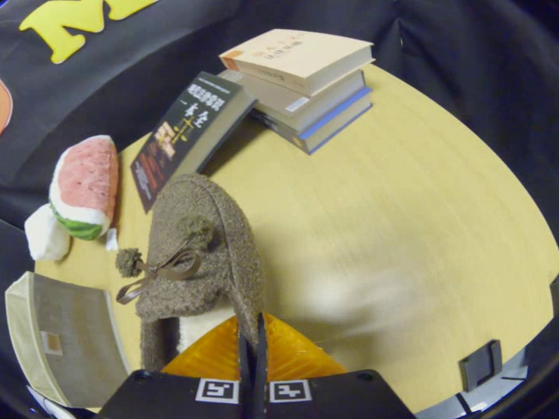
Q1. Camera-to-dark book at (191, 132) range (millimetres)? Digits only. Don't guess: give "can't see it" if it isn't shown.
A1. 345

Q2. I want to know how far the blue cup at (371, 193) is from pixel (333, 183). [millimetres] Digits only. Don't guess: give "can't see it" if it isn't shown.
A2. can't see it

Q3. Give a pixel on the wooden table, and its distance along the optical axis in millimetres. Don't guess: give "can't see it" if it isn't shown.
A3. (415, 219), 269 mm

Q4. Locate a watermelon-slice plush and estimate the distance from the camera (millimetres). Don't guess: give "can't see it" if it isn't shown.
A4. (85, 185), 360 mm

